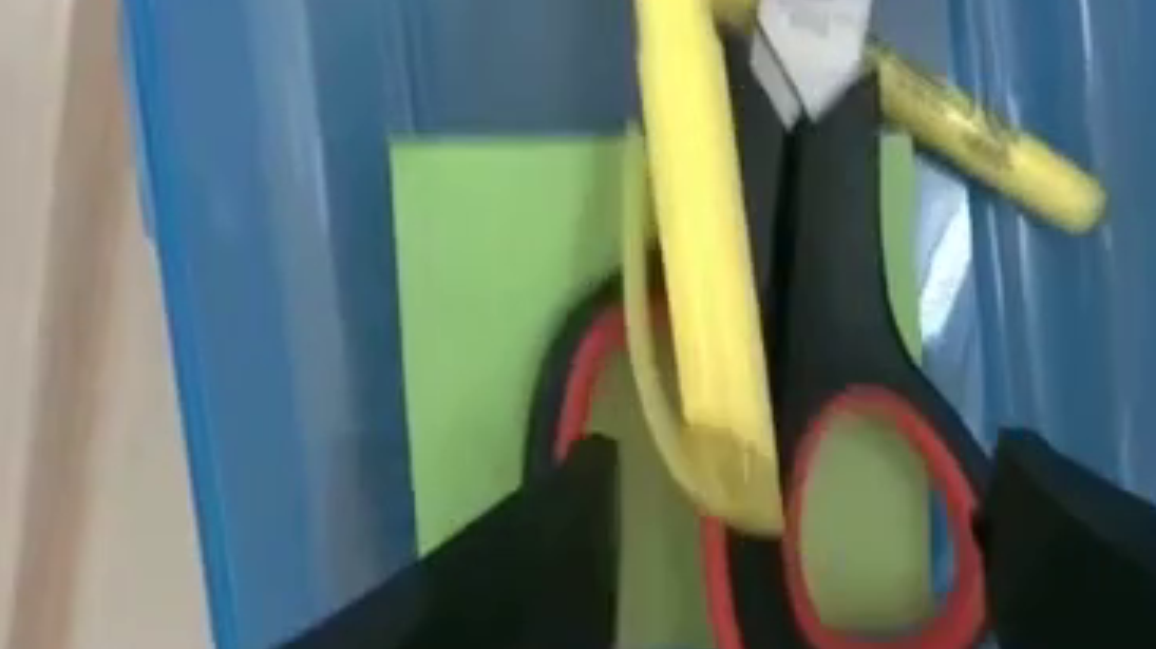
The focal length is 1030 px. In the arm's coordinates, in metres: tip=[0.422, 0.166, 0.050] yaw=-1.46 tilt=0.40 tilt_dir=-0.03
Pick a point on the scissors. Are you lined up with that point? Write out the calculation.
Scissors: at (802, 83)
Going straight down, the gripper lands at: (749, 436)
Gap right in the image ≈ 0.003 m
Gap up in the image ≈ 0.046 m
Image right, in the arm's axes = (cos(yaw), sin(yaw)) = (cos(-1.46), sin(-1.46)) = (0.111, -0.994)
Image up, in the arm's axes = (-sin(yaw), cos(yaw)) = (0.994, 0.111)
Move = gap right × image right + gap up × image up = 0.003 × (0.111, -0.994) + 0.046 × (0.994, 0.111) = (0.046, 0.002) m
Goal = tip + move = (0.422, 0.166) + (0.046, 0.002) = (0.468, 0.168) m
Distance to move = √(0.046² + 0.002²) = 0.046 m
Lined up (within 0.02 m)? 0.046 ≥ 0.02, so no
